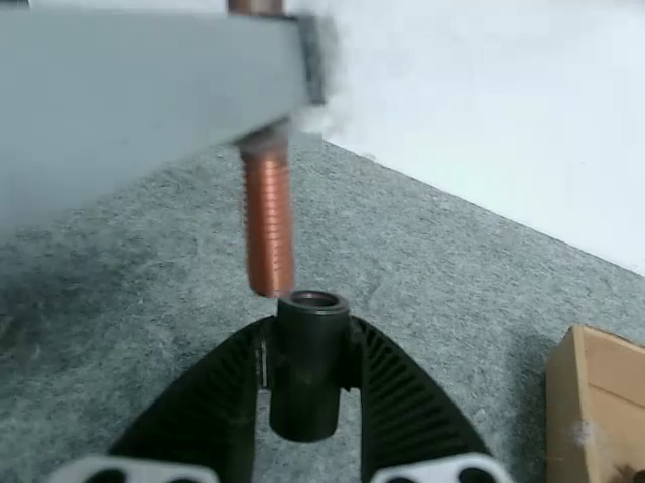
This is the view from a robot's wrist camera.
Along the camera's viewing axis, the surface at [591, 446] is 20.2 cm out.
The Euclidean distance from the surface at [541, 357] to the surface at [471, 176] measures 20.7 cm.
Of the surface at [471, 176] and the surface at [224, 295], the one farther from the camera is the surface at [471, 176].
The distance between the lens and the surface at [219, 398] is 9.0 cm.
